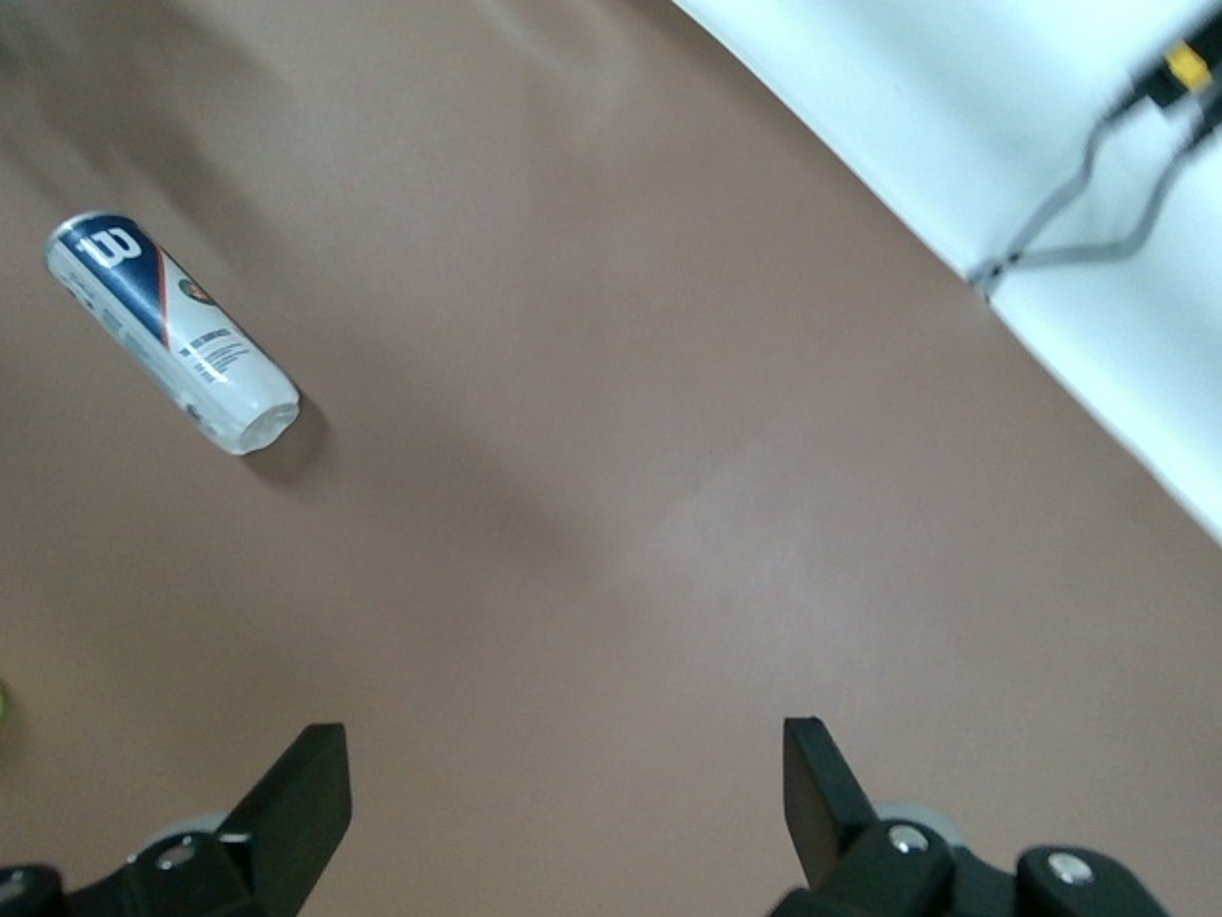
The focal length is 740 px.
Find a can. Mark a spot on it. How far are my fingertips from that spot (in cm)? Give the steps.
Where the fingertips would meet: at (567, 730), depth ≈ 16.4 cm
Can: at (125, 277), depth ≈ 52.6 cm
Ahead = object depth - fingertip depth = 52.6 - 16.4 = 36.2 cm
Right of the fingertips ≈ -34.2 cm
Down from the fingertips ≈ -19.2 cm
Total distance = sqrt(ahead^2 + right^2 + down^2) = sqrt(36.2^2 + (-34.2)^2 + (-19.2)^2) = 53.4 cm
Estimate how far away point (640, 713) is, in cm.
59.7
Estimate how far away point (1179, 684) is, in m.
0.58
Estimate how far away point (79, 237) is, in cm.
52.6
